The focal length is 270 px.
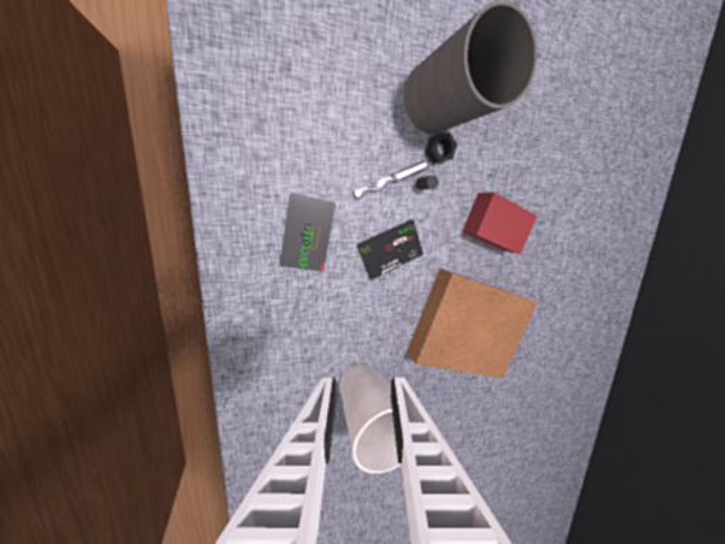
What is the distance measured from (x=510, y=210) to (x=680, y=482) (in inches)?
26.03

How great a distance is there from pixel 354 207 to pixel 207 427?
3.877 ft

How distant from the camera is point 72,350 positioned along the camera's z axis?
512 millimetres

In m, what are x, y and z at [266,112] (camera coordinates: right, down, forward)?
(-0.098, -0.164, 0.283)

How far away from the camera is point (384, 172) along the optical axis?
1.110ft

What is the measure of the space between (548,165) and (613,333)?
0.422 meters

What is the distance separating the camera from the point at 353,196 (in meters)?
0.333

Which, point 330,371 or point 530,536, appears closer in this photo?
point 330,371

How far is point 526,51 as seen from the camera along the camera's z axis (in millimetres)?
252

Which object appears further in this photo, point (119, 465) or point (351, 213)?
point (119, 465)

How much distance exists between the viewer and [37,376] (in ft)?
1.419

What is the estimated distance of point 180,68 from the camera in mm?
253

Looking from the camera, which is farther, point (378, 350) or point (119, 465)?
point (119, 465)

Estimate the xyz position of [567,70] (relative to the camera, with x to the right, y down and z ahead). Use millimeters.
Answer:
(289, -285, 388)

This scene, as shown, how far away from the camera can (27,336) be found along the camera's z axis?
0.419m

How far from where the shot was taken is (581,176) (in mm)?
446

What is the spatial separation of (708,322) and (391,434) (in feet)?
1.982
